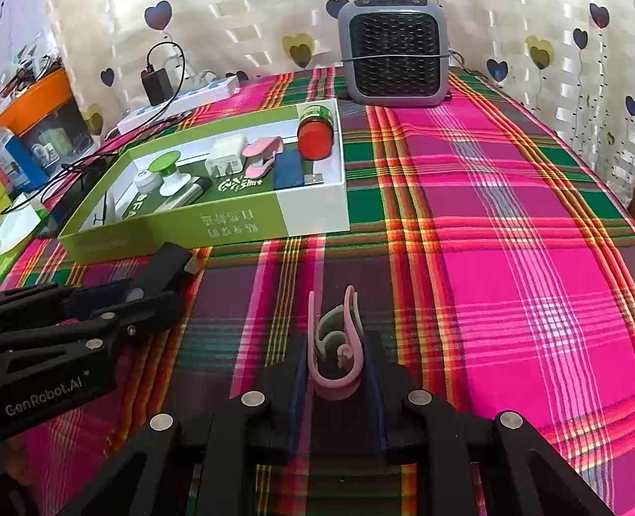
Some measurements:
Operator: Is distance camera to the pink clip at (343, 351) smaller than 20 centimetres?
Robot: yes
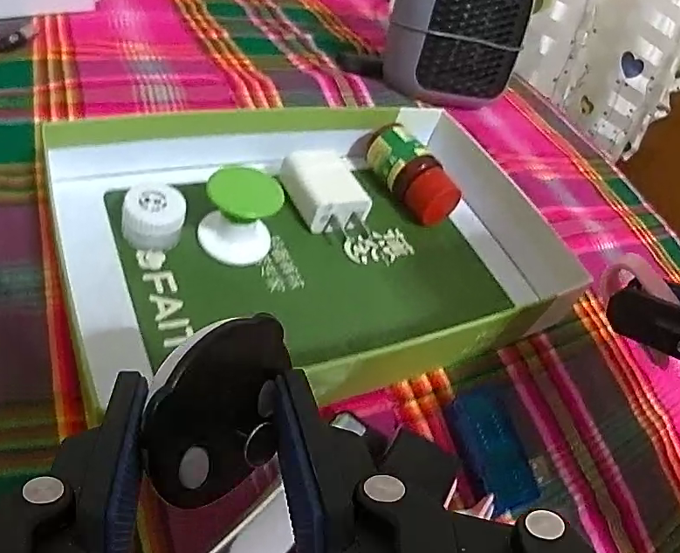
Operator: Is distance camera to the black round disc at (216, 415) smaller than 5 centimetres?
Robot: no
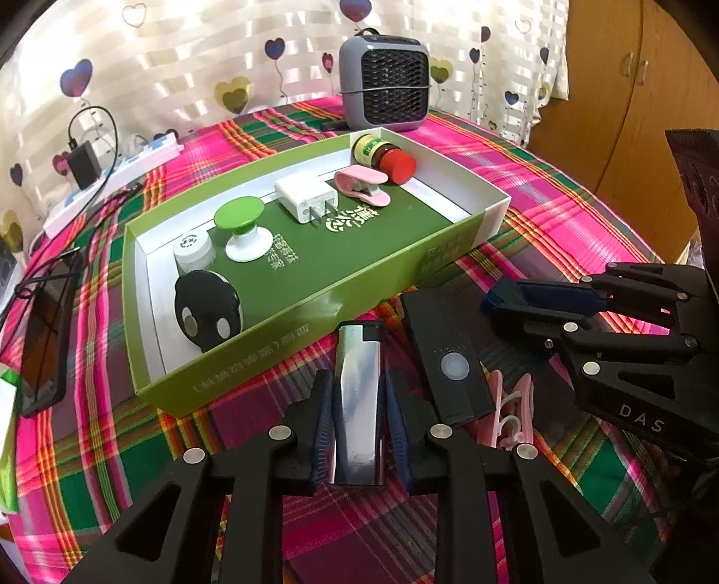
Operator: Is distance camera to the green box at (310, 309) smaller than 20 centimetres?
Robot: yes
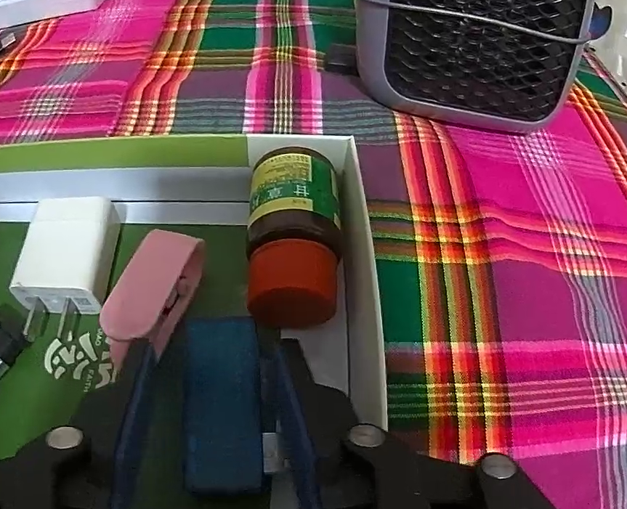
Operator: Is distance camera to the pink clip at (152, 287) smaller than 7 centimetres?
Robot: no
